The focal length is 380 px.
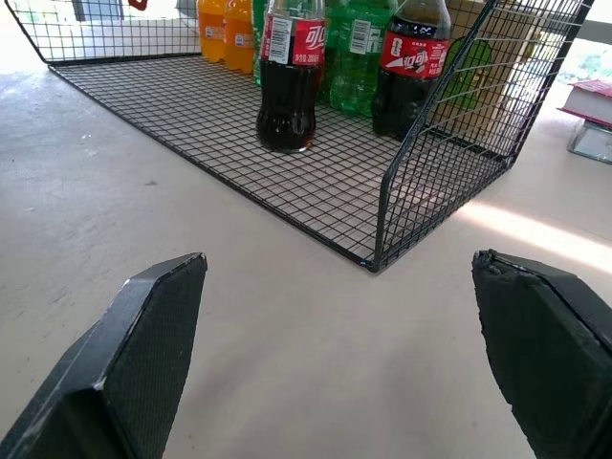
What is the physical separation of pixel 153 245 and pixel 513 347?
20.5cm

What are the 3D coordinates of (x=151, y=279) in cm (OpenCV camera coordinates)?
(-3.1, 1.0, 7.7)

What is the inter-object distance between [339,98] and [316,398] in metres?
0.382

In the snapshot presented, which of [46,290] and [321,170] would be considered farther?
[321,170]

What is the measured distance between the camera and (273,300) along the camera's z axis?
206 millimetres

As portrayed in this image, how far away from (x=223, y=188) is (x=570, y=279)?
256mm

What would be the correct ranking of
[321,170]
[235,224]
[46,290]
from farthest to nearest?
1. [321,170]
2. [235,224]
3. [46,290]

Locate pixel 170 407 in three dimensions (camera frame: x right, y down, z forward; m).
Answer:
(-0.027, 0.036, 0.076)

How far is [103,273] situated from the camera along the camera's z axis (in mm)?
207

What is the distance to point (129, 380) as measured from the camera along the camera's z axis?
2.40 inches

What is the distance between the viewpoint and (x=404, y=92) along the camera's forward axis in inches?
14.59

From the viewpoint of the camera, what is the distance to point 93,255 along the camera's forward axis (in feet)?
0.712

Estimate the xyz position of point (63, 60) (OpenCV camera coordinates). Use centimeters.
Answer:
(-31.1, -21.9, 48.8)

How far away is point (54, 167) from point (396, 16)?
32.4 centimetres

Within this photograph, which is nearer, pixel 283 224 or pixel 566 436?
pixel 566 436

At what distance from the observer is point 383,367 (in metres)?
0.174

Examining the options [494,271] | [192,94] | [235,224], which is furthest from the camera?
[192,94]

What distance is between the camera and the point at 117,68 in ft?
1.643

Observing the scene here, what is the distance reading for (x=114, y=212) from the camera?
25.4 cm

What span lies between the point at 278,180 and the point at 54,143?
196 millimetres

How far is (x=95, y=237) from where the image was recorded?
9.09 inches

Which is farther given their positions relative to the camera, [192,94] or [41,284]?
[192,94]

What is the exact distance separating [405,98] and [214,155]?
0.195 meters
